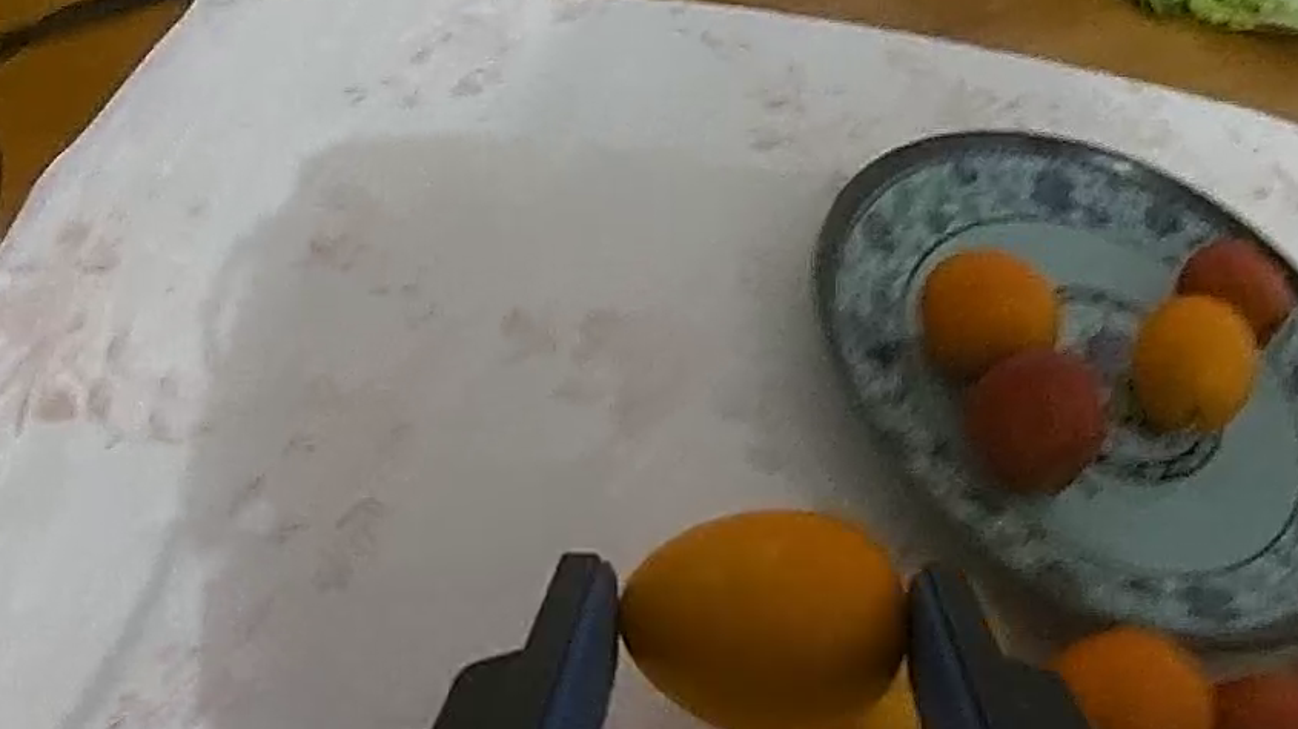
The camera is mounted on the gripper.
Would the red fruit @ 1036,418 make it through a 2 centimeters-wide passage? Reply YES or NO.
NO
Is the yellow-orange fruit @ 762,619 nearer to the camera than the blue-patterned plate, or the other way round?
The yellow-orange fruit
